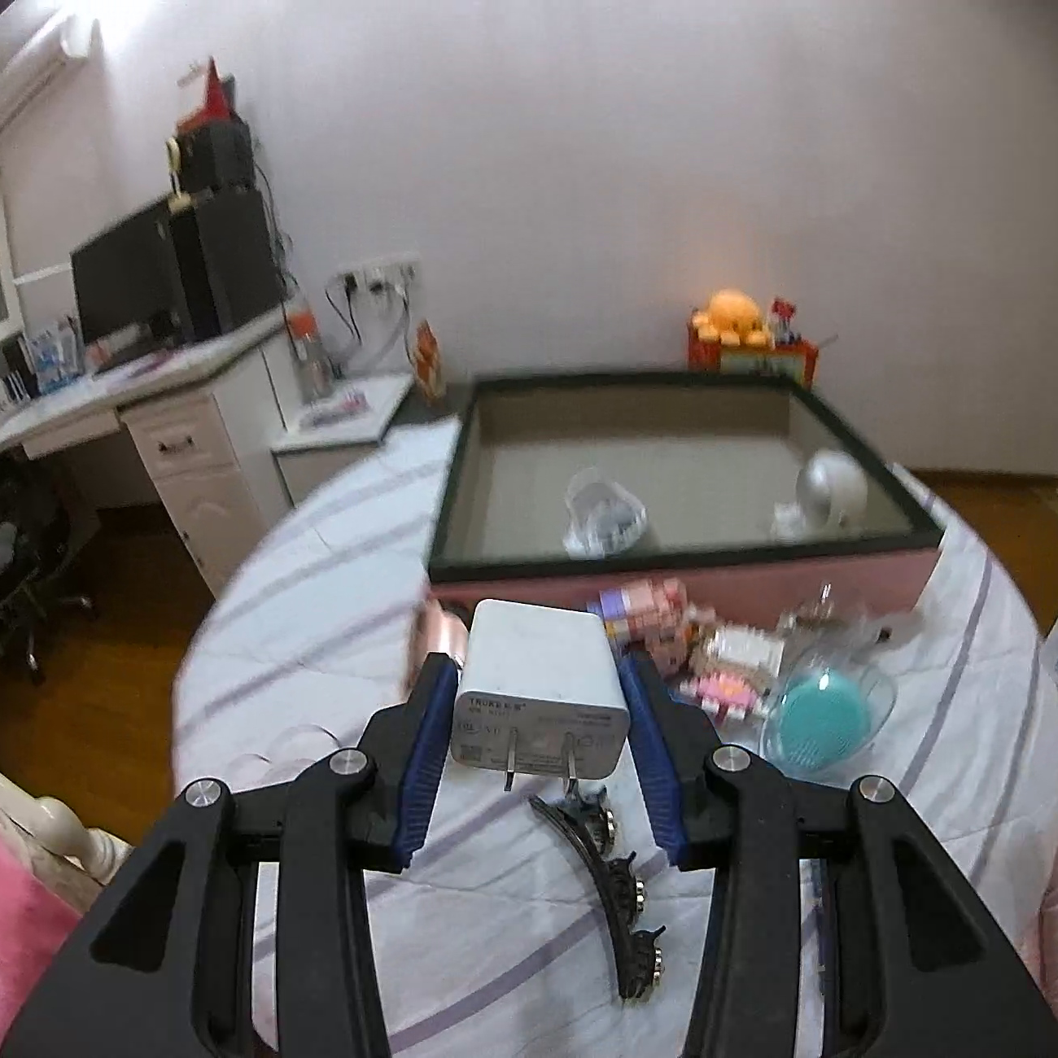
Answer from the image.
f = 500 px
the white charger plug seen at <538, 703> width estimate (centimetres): 3.5
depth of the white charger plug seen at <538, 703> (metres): 0.098
